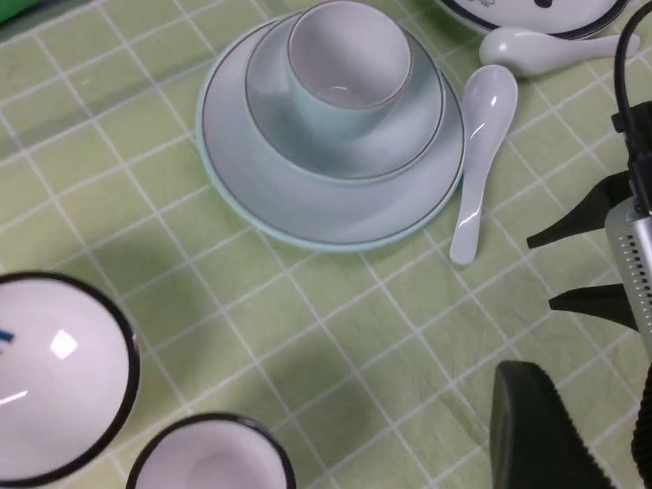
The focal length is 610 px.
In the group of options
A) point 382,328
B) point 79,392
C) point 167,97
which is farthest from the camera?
point 167,97

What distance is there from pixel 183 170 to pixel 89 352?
0.130 meters

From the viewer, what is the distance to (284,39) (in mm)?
393

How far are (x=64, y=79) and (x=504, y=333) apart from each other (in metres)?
0.339

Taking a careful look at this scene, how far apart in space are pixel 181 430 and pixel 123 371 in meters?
0.053

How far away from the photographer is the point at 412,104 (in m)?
0.395

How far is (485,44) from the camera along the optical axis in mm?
444

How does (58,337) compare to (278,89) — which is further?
(278,89)

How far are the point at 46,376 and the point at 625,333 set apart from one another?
14.38 inches

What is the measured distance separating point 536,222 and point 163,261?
0.835ft

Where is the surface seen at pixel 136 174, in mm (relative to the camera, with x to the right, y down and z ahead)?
(-123, -46, 409)

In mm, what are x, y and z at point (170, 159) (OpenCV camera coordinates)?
(-103, -56, 414)

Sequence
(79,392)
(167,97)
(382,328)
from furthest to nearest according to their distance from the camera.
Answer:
1. (167,97)
2. (382,328)
3. (79,392)

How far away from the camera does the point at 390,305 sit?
15.64 inches

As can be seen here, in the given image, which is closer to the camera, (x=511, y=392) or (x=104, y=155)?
(x=511, y=392)

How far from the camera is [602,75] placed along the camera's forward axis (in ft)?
1.541

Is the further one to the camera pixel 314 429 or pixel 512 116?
pixel 512 116

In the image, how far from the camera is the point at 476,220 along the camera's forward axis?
41.8cm

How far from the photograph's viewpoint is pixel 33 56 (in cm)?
42.8

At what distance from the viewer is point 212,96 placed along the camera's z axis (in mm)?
415

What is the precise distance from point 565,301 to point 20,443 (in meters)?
0.311

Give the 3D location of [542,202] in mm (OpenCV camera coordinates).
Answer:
(155, -30, 431)

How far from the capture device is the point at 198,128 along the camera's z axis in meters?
0.403
